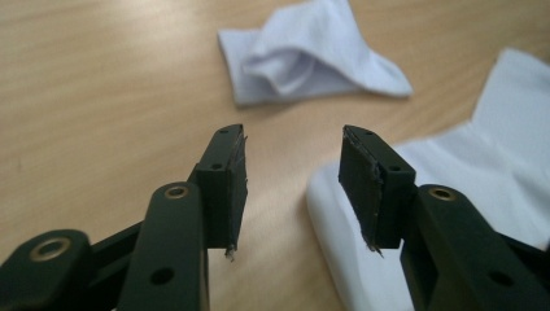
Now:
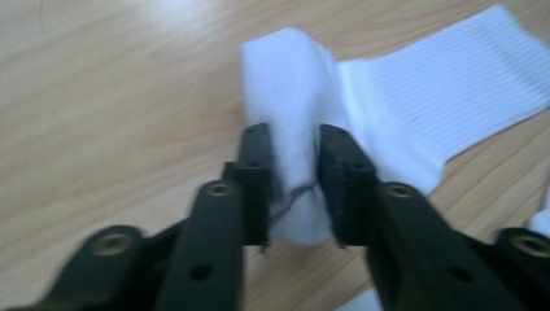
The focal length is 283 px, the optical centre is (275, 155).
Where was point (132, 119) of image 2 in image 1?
[182, 50]
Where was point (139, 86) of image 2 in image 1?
[187, 30]
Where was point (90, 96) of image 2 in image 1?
[149, 33]
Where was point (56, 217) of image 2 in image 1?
[125, 103]
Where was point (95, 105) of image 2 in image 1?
[153, 39]
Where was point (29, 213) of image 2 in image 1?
[104, 99]
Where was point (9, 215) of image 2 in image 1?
[89, 100]
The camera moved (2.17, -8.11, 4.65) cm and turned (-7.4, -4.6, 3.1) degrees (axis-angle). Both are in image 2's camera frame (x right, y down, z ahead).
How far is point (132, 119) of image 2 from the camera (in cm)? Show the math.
Same point in image 1: (182, 50)
Lens distortion: small
Without the rotation = (182, 50) rotated by (7.4, 4.6, -3.1) degrees = (195, 14)
Parallax in y = 14 − 119 = -105 px
Pixels from centre = 14 − 155 = -141 px
Depth = (focal length × move down − pixels from centre × move ahead) / parallax = (283 × (-8.11) − (-141) × 4.65) / (-105) = (-2295.13 − (-655.65)) / (-105) = -1639.48 / (-105) = 15.6 cm
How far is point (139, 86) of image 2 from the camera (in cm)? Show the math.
Same point in image 1: (187, 30)
Lens distortion: small
Without the rotation = (187, 30) rotated by (7.4, 4.6, -3.1) degrees = (198, -8)
Parallax in y = -8 − 86 = -94 px
Pixels from centre = -8 − 155 = -163 px
Depth = (focal length × move down − pixels from centre × move ahead) / parallax = (283 × (-8.11) − (-163) × 4.65) / (-94) = (-2295.13 − (-757.95)) / (-94) = -1537.18 / (-94) = 16.4 cm
